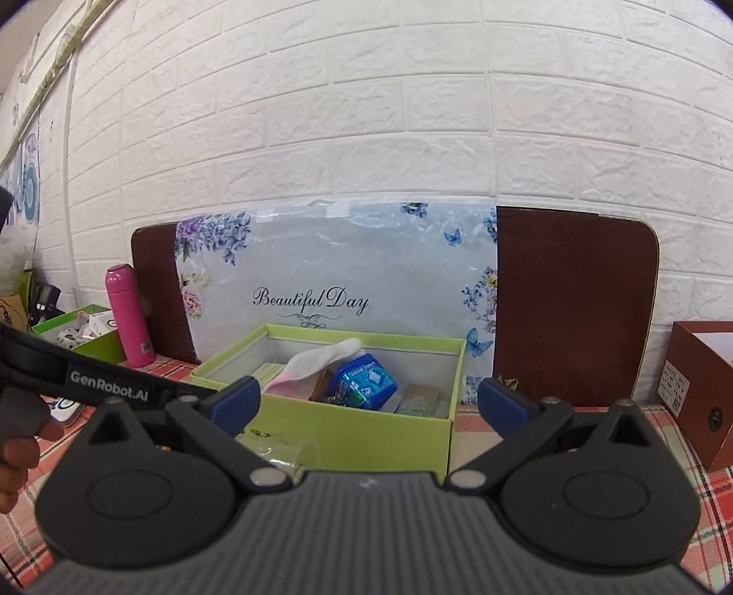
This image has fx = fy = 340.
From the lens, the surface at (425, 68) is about 0.343 m away.
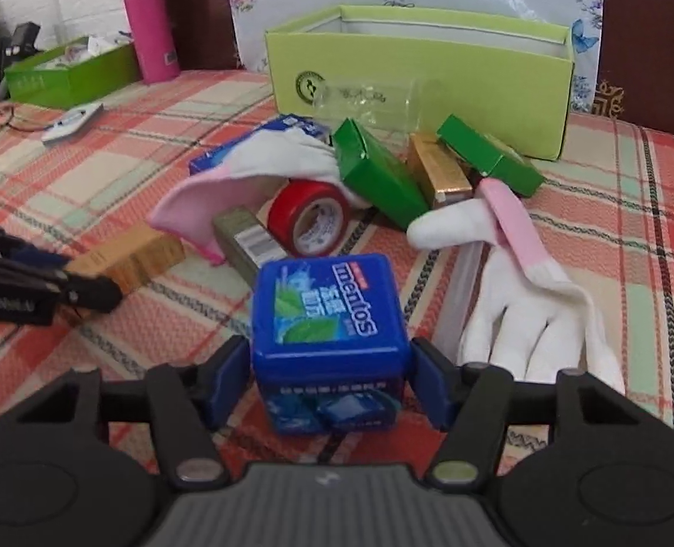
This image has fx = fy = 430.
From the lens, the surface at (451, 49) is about 0.297 m away.
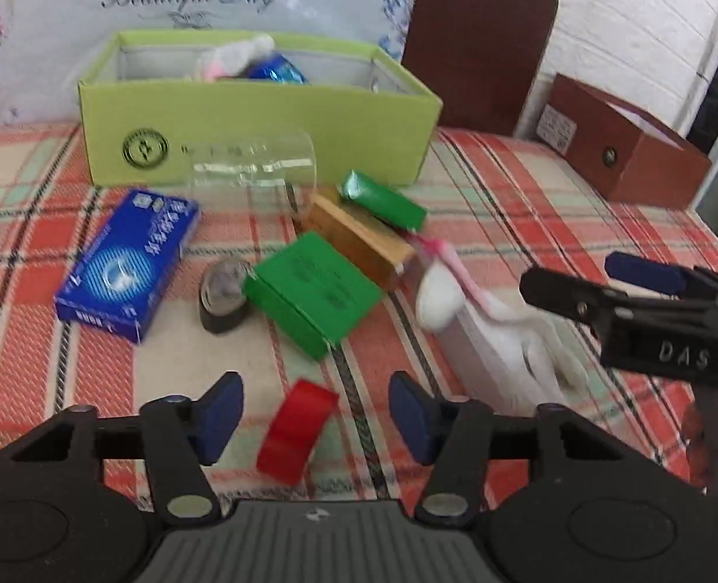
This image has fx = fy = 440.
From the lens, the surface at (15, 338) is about 0.187 m away.
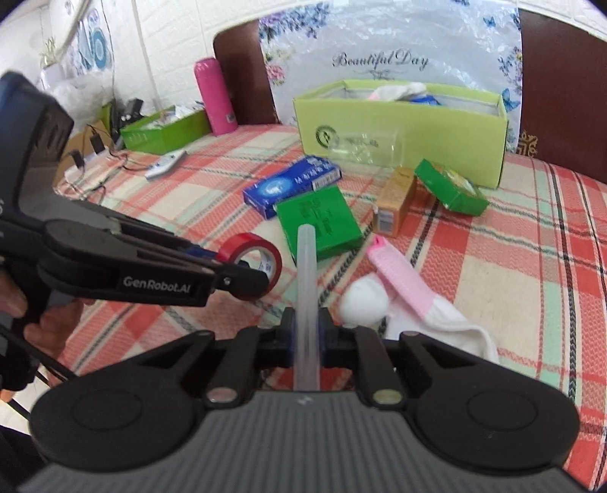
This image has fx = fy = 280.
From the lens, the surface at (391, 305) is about 0.175 m away.
